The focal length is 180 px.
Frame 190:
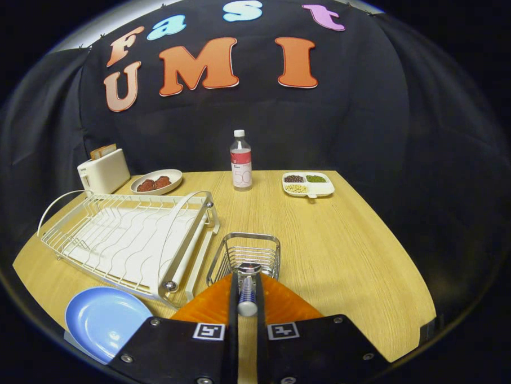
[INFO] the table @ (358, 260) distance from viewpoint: 27.0 cm
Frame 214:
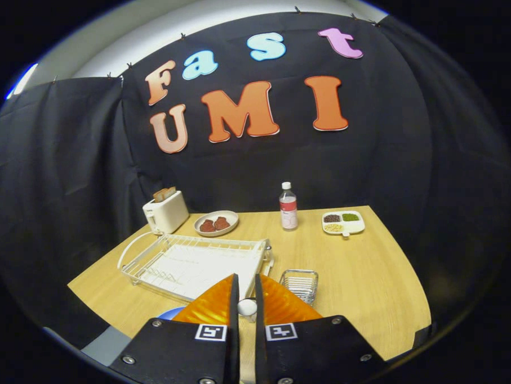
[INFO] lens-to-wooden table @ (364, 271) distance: 37.3 cm
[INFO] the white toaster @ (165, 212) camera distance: 70.2 cm
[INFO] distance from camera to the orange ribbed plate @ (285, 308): 8.6 cm
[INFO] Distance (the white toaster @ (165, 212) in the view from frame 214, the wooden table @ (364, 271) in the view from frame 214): 74.7 cm
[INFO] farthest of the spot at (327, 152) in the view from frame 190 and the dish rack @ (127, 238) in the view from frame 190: the spot at (327, 152) in the view from frame 190
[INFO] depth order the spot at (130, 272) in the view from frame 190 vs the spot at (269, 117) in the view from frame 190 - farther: the spot at (269, 117) in the view from frame 190
